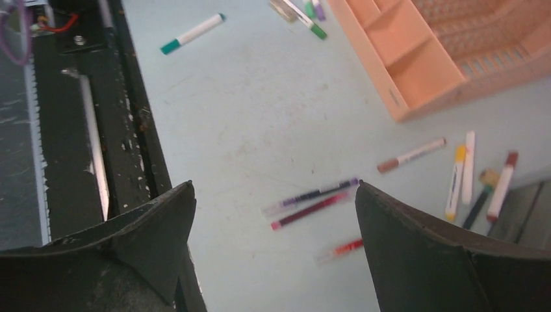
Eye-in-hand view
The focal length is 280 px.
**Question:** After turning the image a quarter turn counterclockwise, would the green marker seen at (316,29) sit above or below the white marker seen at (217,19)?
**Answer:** Above.

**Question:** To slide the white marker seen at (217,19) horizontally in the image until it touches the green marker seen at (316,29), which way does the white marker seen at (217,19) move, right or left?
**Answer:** Right.

